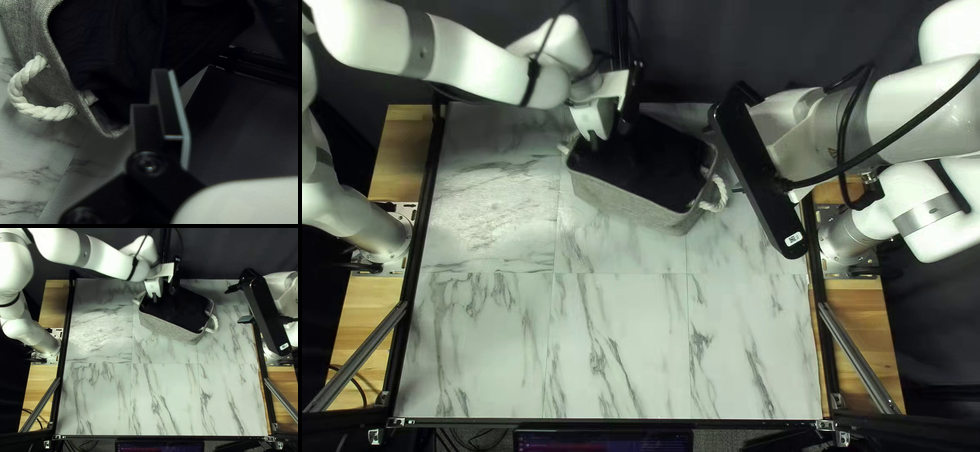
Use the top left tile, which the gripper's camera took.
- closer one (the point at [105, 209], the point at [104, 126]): The point at [105, 209]
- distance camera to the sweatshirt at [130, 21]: 486mm
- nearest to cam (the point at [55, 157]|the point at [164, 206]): The point at [164, 206]
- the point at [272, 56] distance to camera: 740mm
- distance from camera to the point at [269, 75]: 723mm
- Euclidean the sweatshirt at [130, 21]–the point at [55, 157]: 255mm
